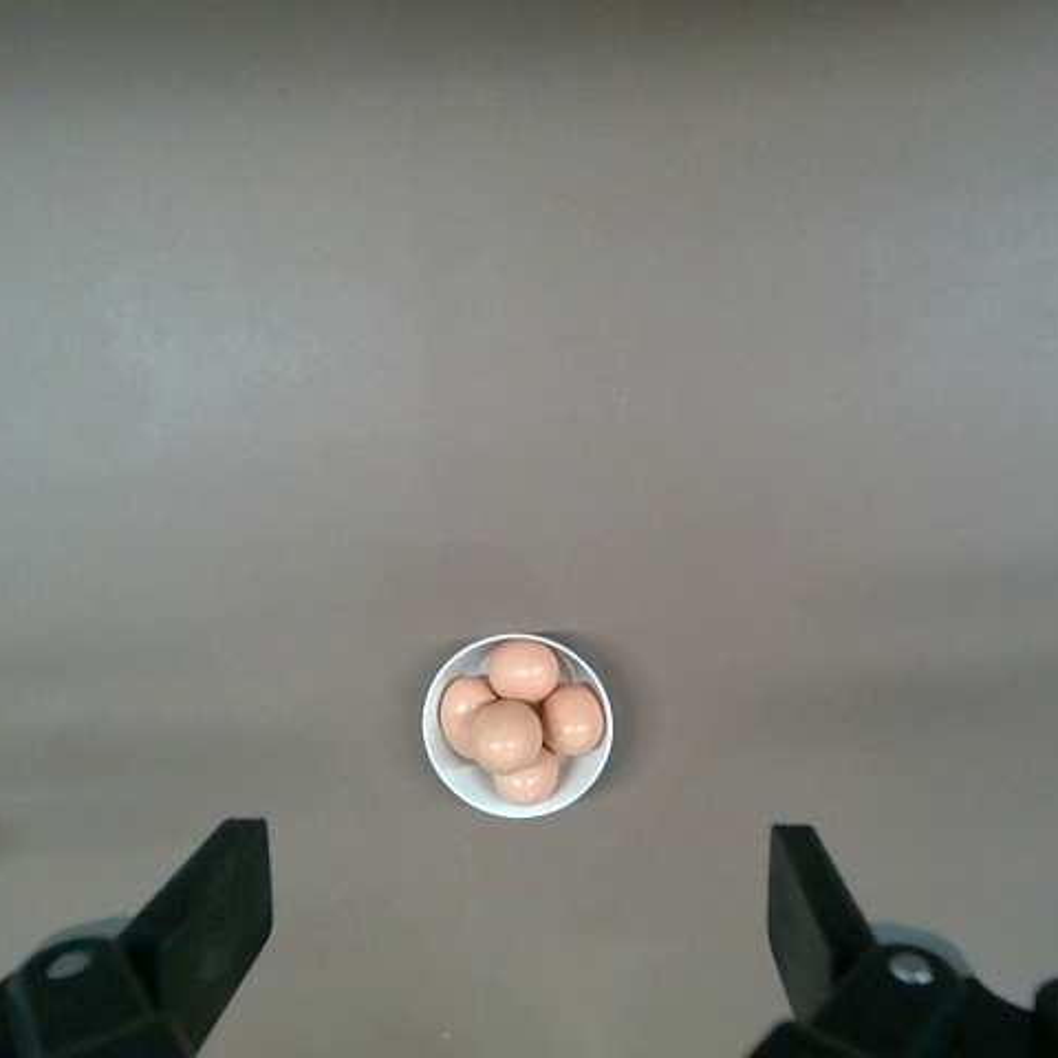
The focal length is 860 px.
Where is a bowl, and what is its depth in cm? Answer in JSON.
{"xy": [468, 781], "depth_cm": 54.2}
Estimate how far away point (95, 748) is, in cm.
58.9
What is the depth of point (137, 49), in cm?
52.6
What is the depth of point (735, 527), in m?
0.554
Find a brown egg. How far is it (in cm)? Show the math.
Position in the image: (574, 721)
Opposite edges: (573, 684), (573, 754)
Size in the image = 754 - 684 = 70 px
Physical size ≈ 4.3 cm
Depth = focal length × physical size / size in the image = 860 × 4.3 / 70 = 52.8 cm
